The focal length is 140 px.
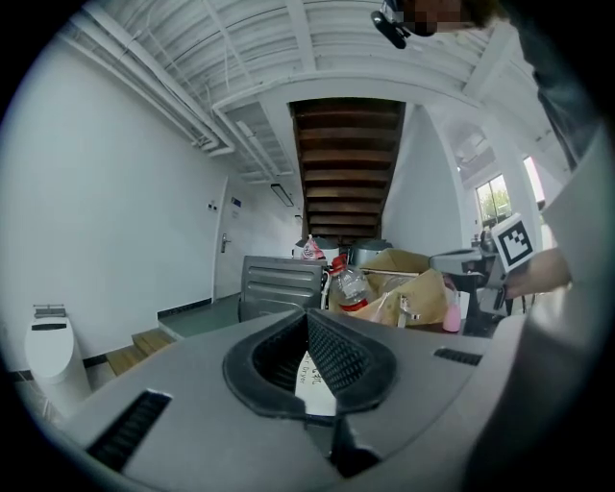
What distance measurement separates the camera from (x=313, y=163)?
179.2 centimetres

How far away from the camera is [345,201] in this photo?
2.232 m

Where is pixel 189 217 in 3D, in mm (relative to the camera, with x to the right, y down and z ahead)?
(-1495, -302, 1556)

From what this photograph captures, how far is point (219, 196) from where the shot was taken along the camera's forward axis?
6.731 ft

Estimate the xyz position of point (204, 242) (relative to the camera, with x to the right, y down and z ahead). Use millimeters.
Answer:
(-1462, 22, 1829)

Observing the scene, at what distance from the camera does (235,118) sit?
1.423m

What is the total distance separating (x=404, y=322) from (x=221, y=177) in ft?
8.955

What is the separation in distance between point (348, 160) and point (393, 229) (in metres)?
1.231

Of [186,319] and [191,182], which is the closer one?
[186,319]

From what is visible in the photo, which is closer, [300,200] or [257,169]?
[257,169]

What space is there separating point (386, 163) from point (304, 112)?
3.925 ft

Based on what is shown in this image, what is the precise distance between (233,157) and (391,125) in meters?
2.446

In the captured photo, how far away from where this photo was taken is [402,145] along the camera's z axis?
5.038 feet

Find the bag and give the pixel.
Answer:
(313, 381)

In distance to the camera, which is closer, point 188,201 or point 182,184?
point 182,184

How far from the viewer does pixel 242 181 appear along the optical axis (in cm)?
259.3

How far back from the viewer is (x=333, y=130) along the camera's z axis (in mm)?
1444

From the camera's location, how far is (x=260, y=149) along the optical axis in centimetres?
178.7
